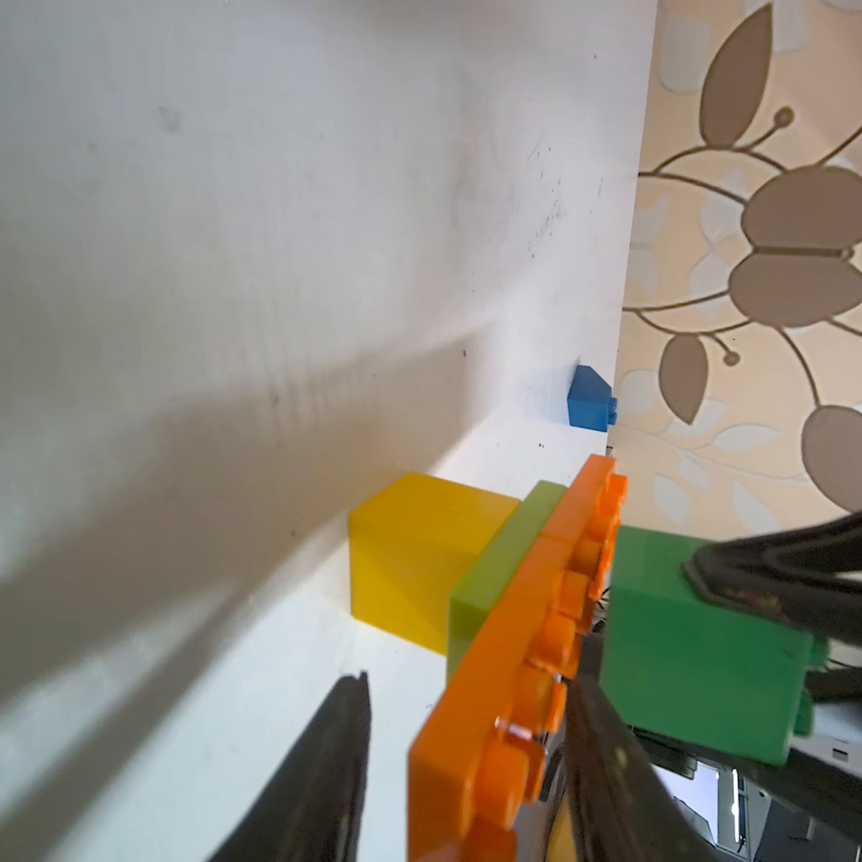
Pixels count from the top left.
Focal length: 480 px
To grasp the yellow brick at (415, 558), the jaws have to slide left.
The lime brick at (490, 569) lies roughly 2.6 centimetres from the fingertips.
From the hand's current position, the green brick at (699, 655) is to the right.
Measured at the fingertips, my distance to the long orange lego plate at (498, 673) is 2.1 centimetres.
To bring the jaws onto the green brick at (699, 655) vertically in the wrist view, the gripper should travel 0.2 centimetres up.
For the fingertips to be even with the yellow brick at (415, 558), the arm must advance 3.3 centimetres.
To be level with the green brick at (699, 655), the gripper must still advance 0.8 centimetres.
The gripper-frame vertical offset from the gripper line to the yellow brick at (415, 558) comes out to 0.5 centimetres up.
